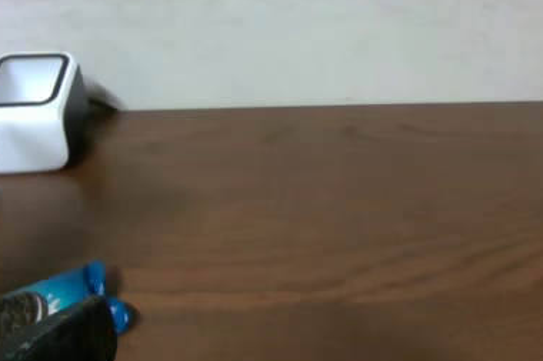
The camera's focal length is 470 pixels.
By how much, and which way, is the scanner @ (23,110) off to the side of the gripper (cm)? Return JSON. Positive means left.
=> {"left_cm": 29.1}
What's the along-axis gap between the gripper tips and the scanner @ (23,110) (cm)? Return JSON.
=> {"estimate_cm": 32.8}
